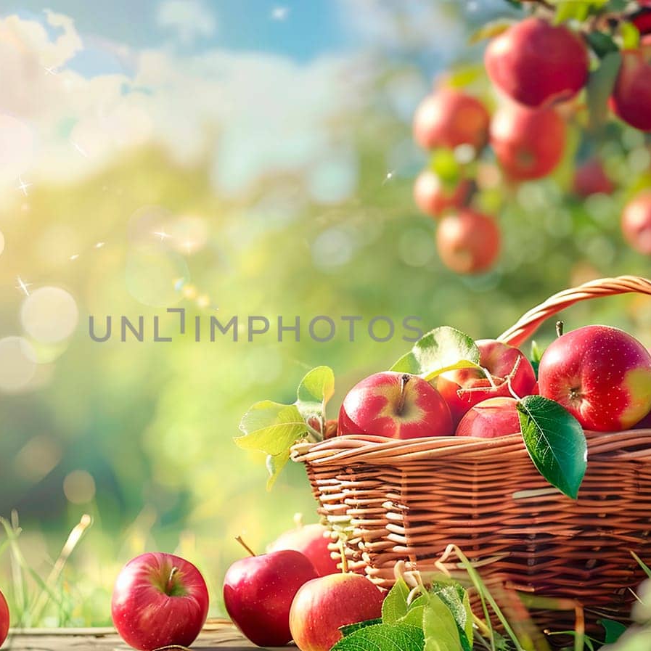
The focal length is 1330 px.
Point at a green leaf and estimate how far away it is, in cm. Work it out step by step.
Position in the image: (554, 442)
Edge pixels: (531, 396), (578, 492)
Size in the image = sqrt((578 - 531)^2 + (492 - 396)^2) = 107 px
Real size ≈ 6.7 cm
Distance from the camera = focal length * real size / size in the image = 1330 * 6.7 / 107 = 83.3 cm
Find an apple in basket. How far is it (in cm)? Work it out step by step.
Position in the image: (395, 408)
Edge pixels: (342, 405), (450, 411)
Size in the image = sqrt((450 - 342)^2 + (411 - 405)^2) = 108 px
Real size ≈ 7.5 cm
Distance from the camera = focal length * real size / size in the image = 1330 * 7.5 / 108 = 92.4 cm
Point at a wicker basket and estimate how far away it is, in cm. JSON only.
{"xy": [541, 520], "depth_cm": 86.4}
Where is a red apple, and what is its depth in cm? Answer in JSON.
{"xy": [599, 377], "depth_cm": 86.8}
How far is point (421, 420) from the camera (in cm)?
91.4
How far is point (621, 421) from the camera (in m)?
0.88
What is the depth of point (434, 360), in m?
0.96
